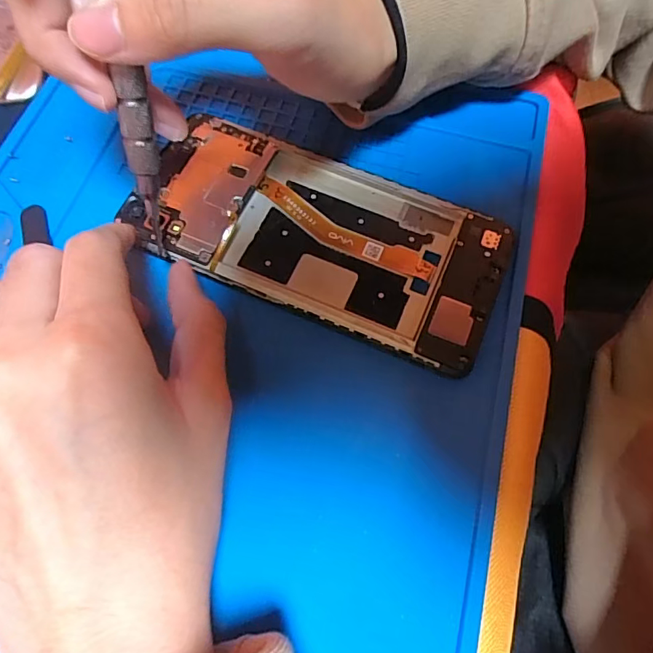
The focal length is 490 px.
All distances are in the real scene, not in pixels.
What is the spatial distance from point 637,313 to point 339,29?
0.922 ft

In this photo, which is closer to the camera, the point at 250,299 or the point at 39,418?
the point at 39,418

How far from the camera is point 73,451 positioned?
0.113 m

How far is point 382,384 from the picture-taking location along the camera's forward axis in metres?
0.180

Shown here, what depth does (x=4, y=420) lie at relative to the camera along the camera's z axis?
0.364ft

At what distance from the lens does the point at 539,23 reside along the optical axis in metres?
0.195

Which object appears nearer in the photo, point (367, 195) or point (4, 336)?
point (4, 336)

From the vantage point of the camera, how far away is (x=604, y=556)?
1.029 feet

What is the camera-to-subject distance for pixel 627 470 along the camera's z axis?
322 mm

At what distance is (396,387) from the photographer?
180mm

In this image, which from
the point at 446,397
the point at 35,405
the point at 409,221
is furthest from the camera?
the point at 409,221

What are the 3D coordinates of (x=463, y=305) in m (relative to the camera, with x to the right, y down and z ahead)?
(0.051, -0.008, 0.184)

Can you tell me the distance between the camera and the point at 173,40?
0.409 feet

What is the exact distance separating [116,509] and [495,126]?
0.219 meters

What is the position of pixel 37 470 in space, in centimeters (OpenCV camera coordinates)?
(-6.7, 3.3, 11.3)

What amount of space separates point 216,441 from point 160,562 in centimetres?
3.4

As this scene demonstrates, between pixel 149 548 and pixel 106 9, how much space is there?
137mm

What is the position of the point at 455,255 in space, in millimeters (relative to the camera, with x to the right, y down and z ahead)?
(51, -28, 193)

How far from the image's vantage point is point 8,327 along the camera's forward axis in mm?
120

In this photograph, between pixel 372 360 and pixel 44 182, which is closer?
pixel 372 360

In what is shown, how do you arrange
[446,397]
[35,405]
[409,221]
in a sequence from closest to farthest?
1. [35,405]
2. [446,397]
3. [409,221]

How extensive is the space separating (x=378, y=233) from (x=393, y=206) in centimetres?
1.5

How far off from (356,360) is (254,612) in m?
0.088
